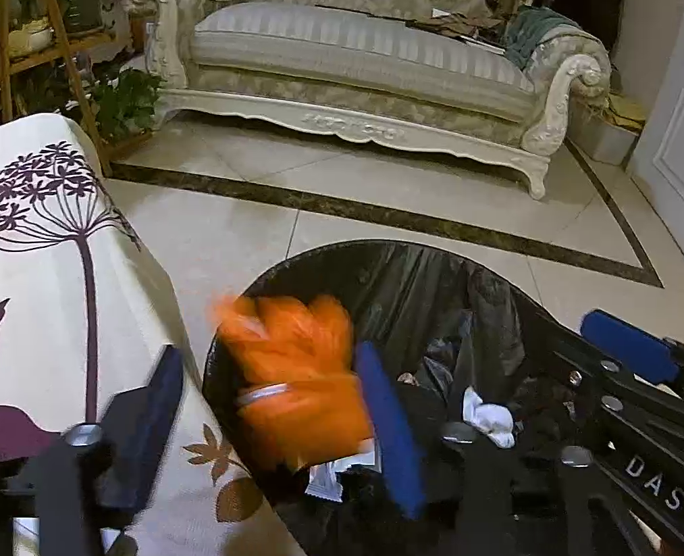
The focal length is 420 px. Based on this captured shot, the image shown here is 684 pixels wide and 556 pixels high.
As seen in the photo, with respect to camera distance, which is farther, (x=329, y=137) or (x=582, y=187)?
(x=582, y=187)

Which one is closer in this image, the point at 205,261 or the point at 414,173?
the point at 205,261

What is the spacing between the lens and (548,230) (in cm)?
144.3

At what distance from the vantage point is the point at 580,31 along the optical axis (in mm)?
1197

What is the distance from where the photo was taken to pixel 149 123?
1193 mm

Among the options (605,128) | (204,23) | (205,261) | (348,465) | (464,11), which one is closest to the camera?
(348,465)

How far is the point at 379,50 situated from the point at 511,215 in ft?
2.480

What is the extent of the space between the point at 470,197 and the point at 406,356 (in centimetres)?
126.4

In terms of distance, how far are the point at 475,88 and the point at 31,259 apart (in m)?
1.420

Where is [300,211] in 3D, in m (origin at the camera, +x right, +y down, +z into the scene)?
(-0.126, -0.204, 1.249)

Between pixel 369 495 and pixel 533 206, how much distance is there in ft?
5.075

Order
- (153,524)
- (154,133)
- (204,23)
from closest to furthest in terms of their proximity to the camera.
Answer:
1. (153,524)
2. (204,23)
3. (154,133)

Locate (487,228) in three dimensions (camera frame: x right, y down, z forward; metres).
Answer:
(0.509, -0.162, 1.368)

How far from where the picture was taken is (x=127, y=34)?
77.66 inches

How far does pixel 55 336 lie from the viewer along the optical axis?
0.146 m

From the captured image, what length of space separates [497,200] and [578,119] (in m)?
1.308

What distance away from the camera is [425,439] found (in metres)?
0.086

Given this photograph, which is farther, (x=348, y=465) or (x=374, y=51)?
(x=374, y=51)

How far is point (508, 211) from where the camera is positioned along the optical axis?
1.467m

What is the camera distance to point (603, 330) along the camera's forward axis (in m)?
0.171

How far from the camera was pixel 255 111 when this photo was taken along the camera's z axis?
1.408 metres

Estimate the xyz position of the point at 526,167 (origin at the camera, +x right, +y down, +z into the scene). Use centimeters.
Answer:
(75.1, -41.8, 150.2)

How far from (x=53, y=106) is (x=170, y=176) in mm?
475
